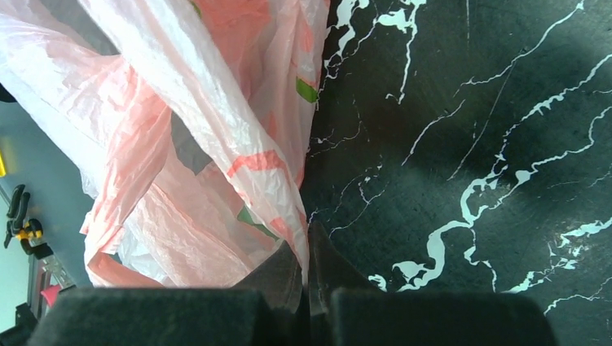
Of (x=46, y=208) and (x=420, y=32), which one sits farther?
(x=46, y=208)

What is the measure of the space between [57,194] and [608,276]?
0.709m

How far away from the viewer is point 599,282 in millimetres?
179

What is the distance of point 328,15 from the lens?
0.745 ft

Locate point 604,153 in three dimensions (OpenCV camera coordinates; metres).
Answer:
(0.142, -0.009, 0.165)

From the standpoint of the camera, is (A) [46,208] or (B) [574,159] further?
(A) [46,208]

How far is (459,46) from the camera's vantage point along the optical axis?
189 millimetres

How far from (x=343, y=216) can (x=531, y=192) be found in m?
0.123

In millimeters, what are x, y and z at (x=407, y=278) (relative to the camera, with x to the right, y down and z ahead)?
(72, 75, 246)

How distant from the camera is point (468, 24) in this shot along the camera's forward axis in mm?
184

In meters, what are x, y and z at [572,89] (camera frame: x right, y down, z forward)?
(0.127, -0.040, 0.166)

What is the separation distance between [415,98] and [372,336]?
19.7 centimetres

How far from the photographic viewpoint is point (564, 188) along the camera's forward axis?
6.99 inches

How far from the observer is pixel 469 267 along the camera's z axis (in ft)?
0.714

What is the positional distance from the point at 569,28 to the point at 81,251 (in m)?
0.707

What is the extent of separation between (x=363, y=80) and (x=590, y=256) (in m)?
0.159

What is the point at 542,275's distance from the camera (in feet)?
0.638

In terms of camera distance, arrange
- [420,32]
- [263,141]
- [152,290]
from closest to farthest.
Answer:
[152,290] → [263,141] → [420,32]

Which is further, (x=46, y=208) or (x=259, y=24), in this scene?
(x=46, y=208)

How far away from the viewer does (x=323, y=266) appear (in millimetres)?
94

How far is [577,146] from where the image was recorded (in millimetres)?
170

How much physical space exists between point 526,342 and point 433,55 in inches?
7.59

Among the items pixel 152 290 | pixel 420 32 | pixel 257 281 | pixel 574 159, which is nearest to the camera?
pixel 152 290
